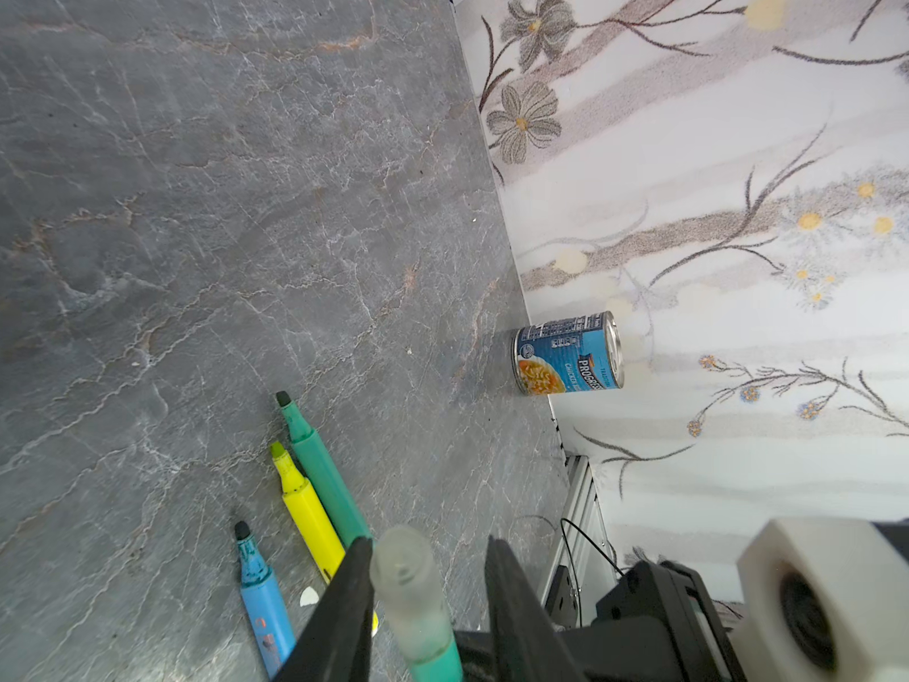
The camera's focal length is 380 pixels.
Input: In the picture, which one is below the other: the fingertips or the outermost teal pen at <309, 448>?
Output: the fingertips
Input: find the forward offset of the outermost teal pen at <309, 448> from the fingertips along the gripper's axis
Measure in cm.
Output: 9.6
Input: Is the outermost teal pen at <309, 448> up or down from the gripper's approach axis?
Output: down
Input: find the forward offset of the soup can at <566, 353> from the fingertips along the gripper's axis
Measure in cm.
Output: 31.1
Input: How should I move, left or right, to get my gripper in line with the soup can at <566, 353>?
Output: right
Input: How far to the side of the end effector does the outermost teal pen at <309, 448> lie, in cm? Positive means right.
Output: -6.4
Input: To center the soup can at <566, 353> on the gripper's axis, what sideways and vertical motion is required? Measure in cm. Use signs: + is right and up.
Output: [15.4, -11.9]
